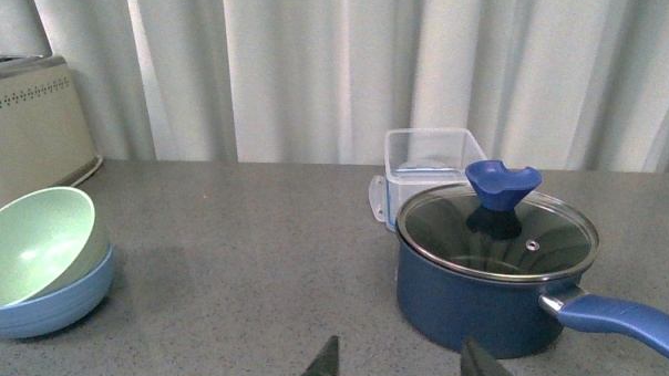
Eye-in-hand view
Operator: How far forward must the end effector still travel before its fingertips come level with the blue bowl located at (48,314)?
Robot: 21.3 centimetres
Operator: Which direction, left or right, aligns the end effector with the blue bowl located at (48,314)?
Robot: Left
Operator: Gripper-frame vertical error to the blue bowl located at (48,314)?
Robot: Down 16.2 centimetres
